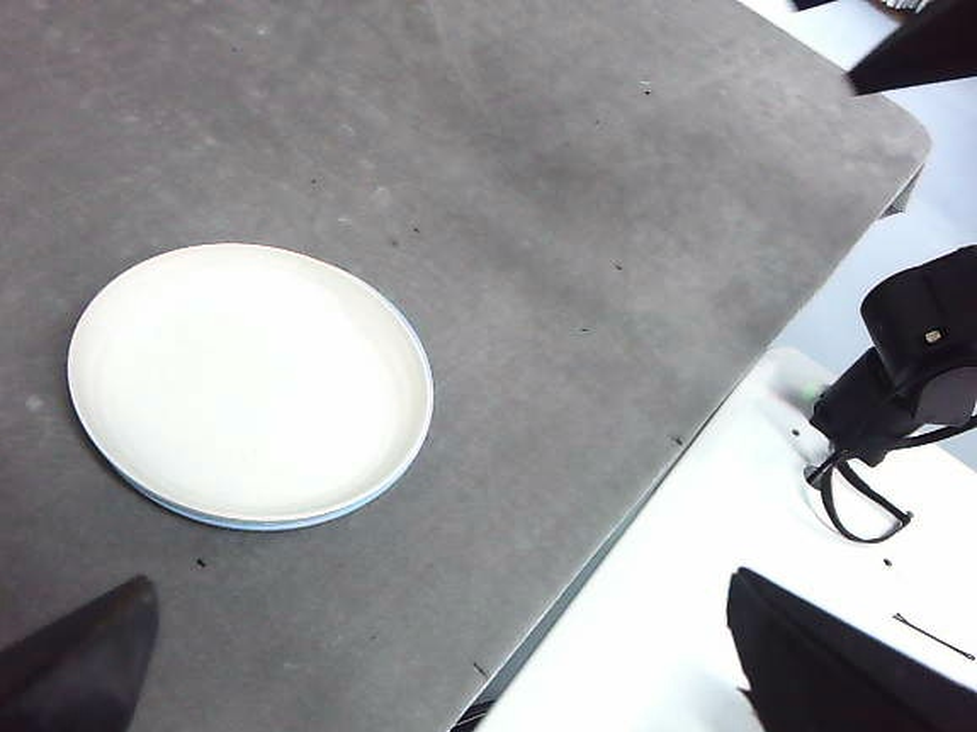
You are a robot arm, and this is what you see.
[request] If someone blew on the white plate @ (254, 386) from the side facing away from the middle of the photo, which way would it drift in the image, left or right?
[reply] right
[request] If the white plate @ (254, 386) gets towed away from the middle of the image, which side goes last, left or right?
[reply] right
